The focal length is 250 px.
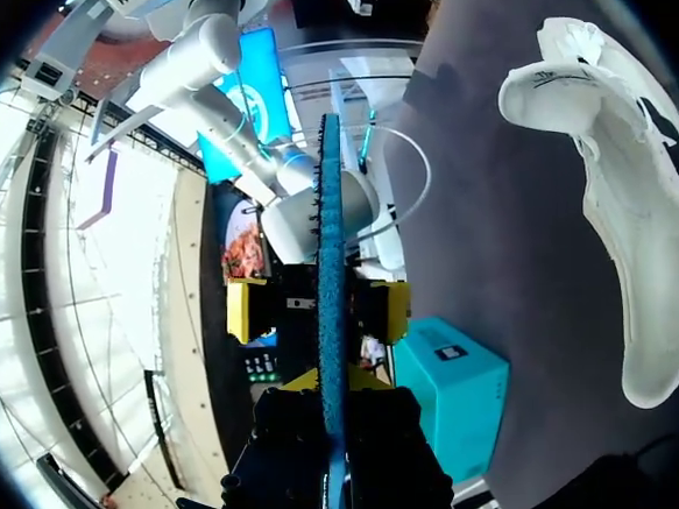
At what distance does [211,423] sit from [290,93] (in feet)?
22.640

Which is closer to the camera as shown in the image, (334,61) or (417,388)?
(417,388)

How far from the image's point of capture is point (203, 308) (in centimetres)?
539.2

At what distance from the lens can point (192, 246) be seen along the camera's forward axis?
5.278m

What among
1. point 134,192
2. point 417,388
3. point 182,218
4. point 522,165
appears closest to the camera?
point 522,165

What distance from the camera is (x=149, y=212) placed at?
13.581 feet

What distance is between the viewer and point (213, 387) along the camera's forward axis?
5.007 metres

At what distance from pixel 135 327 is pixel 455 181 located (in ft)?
19.451

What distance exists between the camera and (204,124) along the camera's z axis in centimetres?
36.3

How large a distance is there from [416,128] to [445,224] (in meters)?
0.267

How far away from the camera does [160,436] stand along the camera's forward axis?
10.791 feet

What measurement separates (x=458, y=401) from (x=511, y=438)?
0.505 ft

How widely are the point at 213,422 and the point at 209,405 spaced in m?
0.445

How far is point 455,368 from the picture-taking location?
348 mm

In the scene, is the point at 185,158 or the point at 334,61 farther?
the point at 185,158

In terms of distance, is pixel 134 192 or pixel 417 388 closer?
pixel 417 388

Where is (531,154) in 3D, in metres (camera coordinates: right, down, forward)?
(0.236, -0.129, 0.217)

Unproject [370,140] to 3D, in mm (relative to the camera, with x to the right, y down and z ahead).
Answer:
(628, -2305, 4569)

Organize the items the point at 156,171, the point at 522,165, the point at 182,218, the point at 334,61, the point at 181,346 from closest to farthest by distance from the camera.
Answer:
1. the point at 522,165
2. the point at 334,61
3. the point at 156,171
4. the point at 181,346
5. the point at 182,218

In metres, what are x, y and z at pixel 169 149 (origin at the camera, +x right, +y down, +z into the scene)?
(-3.659, -2.343, 4.061)

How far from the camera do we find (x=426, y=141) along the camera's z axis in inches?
20.70

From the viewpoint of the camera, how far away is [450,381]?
31.6 centimetres

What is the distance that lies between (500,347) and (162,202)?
240.64 inches
